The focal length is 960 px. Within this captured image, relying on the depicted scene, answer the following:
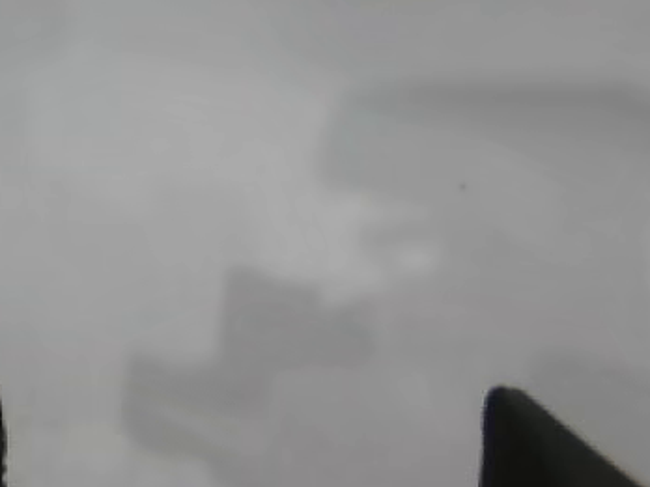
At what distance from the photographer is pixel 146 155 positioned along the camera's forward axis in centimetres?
23.8

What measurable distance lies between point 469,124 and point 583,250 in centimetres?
3.8

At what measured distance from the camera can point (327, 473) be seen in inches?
8.97

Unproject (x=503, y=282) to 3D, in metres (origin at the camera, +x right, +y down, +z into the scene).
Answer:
(0.040, 0.009, 0.221)

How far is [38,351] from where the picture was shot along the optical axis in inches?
9.53

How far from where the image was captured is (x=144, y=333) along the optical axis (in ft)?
0.78

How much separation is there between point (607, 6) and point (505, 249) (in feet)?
0.19

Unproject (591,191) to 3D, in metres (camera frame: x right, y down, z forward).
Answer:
(0.059, -0.012, 0.218)

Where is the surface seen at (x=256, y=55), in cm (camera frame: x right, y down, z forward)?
(-1.7, -4.6, 23.3)

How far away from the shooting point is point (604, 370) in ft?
0.71

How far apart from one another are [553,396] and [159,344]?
0.306ft

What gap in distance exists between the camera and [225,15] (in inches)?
9.22

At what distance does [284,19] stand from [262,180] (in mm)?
40

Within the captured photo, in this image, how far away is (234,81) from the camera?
23.3cm

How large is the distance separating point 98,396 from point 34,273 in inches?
1.41

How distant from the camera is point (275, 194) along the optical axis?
23.1 centimetres

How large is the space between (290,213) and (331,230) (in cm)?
1.1

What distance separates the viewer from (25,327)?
0.24m
